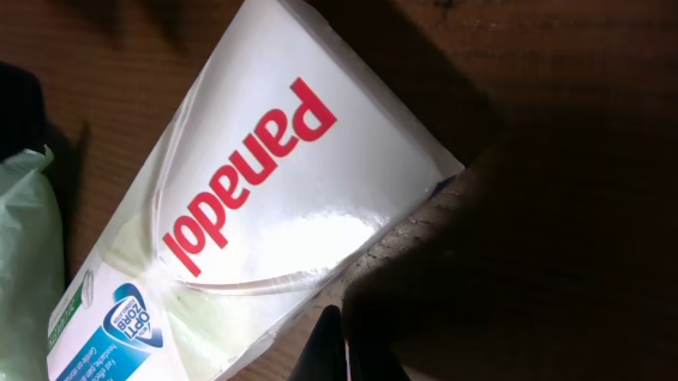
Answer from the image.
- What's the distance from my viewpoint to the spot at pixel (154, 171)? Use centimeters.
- About 8.7 centimeters.
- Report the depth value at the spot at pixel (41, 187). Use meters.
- It's roughly 0.128 meters from the lens.
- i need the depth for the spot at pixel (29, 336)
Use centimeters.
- Roughly 14.0 centimeters.
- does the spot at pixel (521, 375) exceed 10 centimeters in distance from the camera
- No.
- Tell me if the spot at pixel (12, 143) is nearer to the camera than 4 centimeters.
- No.
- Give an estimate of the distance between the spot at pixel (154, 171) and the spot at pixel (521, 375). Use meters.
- 0.091 meters
